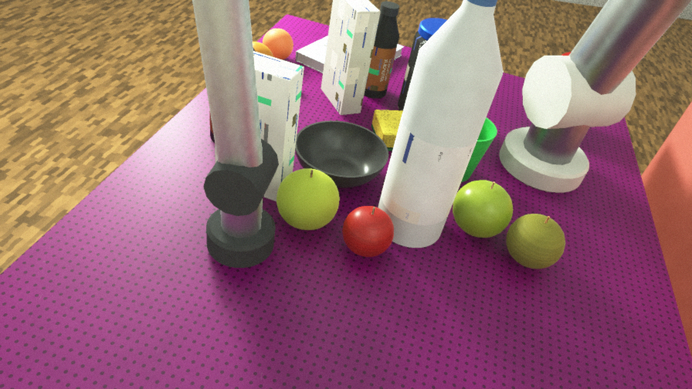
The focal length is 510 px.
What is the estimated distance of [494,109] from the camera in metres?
0.945

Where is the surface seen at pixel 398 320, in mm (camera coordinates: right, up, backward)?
(56, -136, -555)

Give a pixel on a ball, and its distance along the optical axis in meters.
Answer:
(279, 43), 0.920 meters

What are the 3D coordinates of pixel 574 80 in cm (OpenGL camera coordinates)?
(29.9, 14.9, -67.2)

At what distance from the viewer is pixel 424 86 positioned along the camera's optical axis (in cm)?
51.6

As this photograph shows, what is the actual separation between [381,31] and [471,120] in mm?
370

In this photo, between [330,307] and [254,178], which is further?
[330,307]

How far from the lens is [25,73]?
2.087 metres

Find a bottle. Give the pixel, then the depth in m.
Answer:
(383,51), 0.851 m

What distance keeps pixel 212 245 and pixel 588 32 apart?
0.542m

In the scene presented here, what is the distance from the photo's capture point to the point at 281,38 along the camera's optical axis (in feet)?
3.021

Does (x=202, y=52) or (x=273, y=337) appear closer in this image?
(x=202, y=52)

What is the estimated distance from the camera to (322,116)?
0.840 m

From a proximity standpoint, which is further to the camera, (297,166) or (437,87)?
(297,166)

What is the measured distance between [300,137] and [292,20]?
0.492 m

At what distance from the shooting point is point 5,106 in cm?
190.8

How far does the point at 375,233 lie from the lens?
58.2 cm

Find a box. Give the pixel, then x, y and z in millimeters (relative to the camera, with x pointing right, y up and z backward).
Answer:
[349, 53], at (5, 215, -782)

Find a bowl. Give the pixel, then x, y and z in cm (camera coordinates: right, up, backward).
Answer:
(341, 152), at (-0.6, 6.2, -75.9)

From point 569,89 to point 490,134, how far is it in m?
0.118

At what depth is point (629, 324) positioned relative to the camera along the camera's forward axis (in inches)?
23.67
